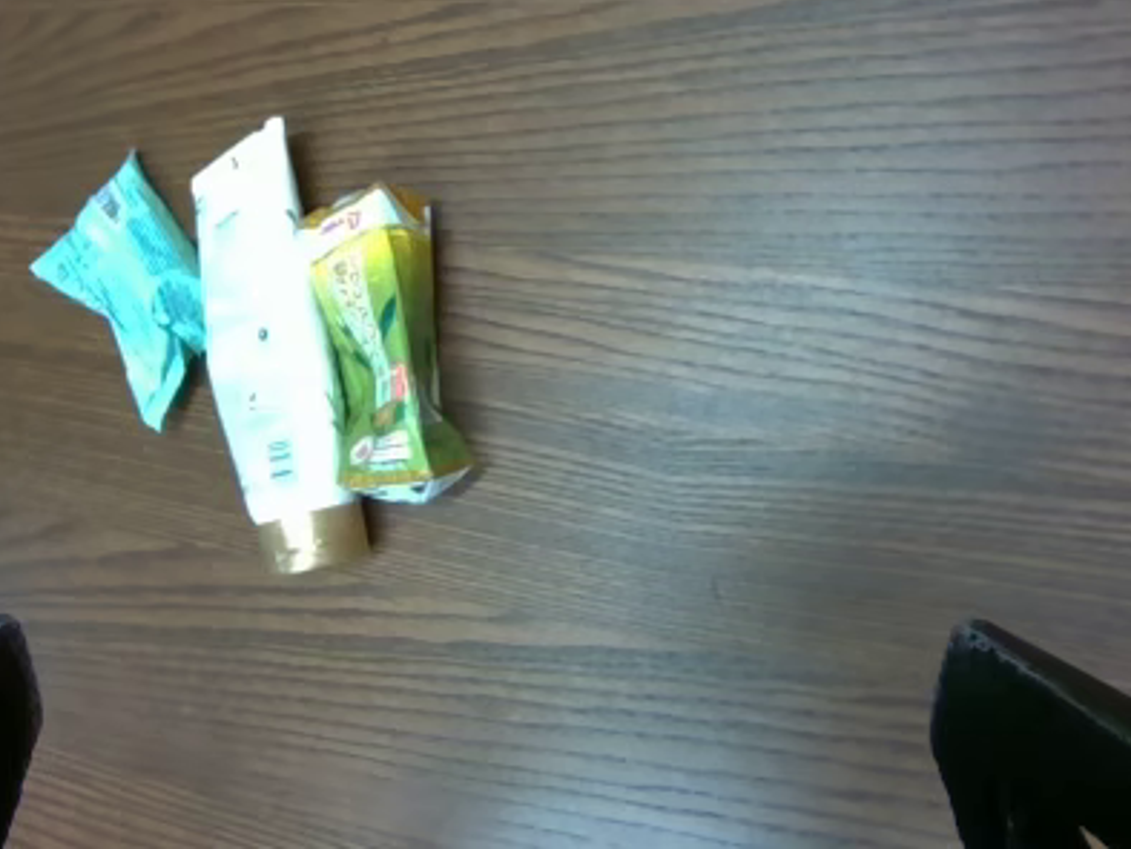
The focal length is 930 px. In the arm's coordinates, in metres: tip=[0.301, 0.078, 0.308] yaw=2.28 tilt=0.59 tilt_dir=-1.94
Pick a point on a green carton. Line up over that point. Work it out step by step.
Green carton: pixel (374, 348)
Going straight down, the gripper lands at: (708, 469)
Offset right in the picture ≈ -0.137 m
Offset up in the picture ≈ 0.051 m
Picture right, in the arm's axes = (cos(yaw), sin(yaw)) = (cos(2.28), sin(2.28)) = (-0.651, 0.759)
Picture up, in the arm's axes = (-sin(yaw), cos(yaw)) = (-0.759, -0.651)
Move = offset right × picture right + offset up × picture up = -0.137 × (-0.651, 0.759) + 0.051 × (-0.759, -0.651) = (0.050, -0.137) m
New position = tip + move = (0.301, 0.078) + (0.050, -0.137) = (0.351, -0.059) m
Distance to move = √(0.050² + (-0.137)²) = 0.146 m
Lined up already (within 0.02 m)? 0.146 ≥ 0.02, so no
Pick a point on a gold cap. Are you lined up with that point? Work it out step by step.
Gold cap: pixel (317, 537)
Going straight down, the gripper lands at: (708, 469)
Offset right in the picture ≈ -0.165 m
Offset up in the picture ≈ -0.032 m
Picture right, in the arm's axes = (cos(yaw), sin(yaw)) = (cos(2.28), sin(2.28)) = (-0.651, 0.759)
Picture up, in the arm's axes = (-sin(yaw), cos(yaw)) = (-0.759, -0.651)
Move = offset right × picture right + offset up × picture up = -0.165 × (-0.651, 0.759) + (-0.032) × (-0.759, -0.651) = (0.132, -0.104) m
New position = tip + move = (0.301, 0.078) + (0.132, -0.104) = (0.433, -0.026) m
Distance to move = √(0.132² + (-0.104)²) = 0.168 m
Lined up (within 0.02 m)? 0.168 ≥ 0.02, so no
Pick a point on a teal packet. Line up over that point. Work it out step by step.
Teal packet: pixel (136, 276)
Going straight down, the gripper lands at: (708, 469)
Offset right in the picture ≈ -0.278 m
Offset up in the picture ≈ 0.090 m
Picture right, in the arm's axes = (cos(yaw), sin(yaw)) = (cos(2.28), sin(2.28)) = (-0.651, 0.759)
Picture up, in the arm's axes = (-sin(yaw), cos(yaw)) = (-0.759, -0.651)
Move = offset right × picture right + offset up × picture up = -0.278 × (-0.651, 0.759) + 0.090 × (-0.759, -0.651) = (0.113, -0.270) m
New position = tip + move = (0.301, 0.078) + (0.113, -0.270) = (0.414, -0.192) m
Distance to move = √(0.113² + (-0.270)²) = 0.293 m
Lined up already (within 0.02 m)? 0.293 ≥ 0.02, so no
